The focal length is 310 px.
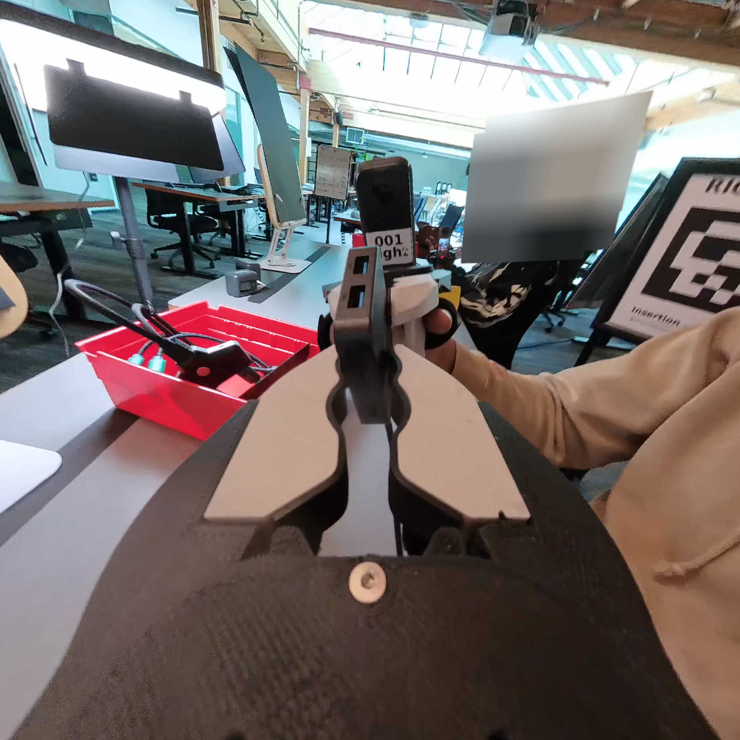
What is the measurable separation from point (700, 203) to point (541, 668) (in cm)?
77.5

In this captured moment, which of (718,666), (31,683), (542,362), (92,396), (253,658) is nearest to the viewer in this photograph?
(253,658)

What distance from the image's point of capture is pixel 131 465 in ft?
1.195

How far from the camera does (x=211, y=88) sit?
39.9cm

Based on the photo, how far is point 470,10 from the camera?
3.704 m

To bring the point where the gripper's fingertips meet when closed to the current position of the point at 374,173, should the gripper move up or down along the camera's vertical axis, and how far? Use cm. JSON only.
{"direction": "up", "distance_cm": 14.2}

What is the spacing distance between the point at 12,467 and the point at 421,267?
47.5cm

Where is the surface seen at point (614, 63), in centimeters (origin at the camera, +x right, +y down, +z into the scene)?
(345.7, -432.8, 438.2)

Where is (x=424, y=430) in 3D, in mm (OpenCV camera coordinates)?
(15, 16, 84)

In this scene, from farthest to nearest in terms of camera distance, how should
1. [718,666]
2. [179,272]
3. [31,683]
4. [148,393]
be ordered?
1. [179,272]
2. [148,393]
3. [718,666]
4. [31,683]

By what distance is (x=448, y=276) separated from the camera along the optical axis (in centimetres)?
21.1

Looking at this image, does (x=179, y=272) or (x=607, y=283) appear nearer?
(x=607, y=283)

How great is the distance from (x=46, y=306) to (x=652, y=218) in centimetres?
309.8

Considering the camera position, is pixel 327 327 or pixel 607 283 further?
pixel 607 283

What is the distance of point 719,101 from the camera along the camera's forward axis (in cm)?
420.6

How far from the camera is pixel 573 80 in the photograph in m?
4.741

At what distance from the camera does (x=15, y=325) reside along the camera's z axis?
31.8cm

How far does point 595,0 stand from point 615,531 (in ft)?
19.586

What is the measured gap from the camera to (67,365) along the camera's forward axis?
0.505m

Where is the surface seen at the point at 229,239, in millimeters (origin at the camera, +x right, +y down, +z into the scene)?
(-2154, -1989, 4746)

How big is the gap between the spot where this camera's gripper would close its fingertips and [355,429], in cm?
34.6

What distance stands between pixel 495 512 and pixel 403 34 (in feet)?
22.641

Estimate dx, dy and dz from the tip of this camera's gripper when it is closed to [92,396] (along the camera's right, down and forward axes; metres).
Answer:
(-0.405, 0.048, 0.310)

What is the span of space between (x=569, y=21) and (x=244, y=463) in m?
5.990

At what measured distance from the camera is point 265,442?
0.262 feet

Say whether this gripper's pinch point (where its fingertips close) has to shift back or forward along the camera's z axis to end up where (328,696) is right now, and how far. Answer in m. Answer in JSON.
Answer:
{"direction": "back", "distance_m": 0.105}
